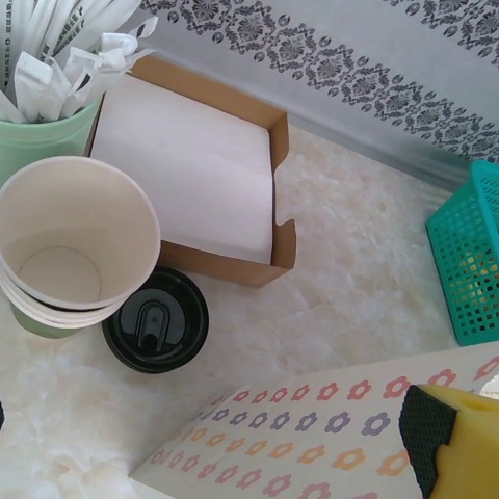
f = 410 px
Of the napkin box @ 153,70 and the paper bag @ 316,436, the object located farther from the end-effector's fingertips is the napkin box.
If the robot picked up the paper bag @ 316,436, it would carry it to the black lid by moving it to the left in the frame.
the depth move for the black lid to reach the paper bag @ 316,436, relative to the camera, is closer
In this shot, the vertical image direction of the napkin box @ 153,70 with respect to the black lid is up.
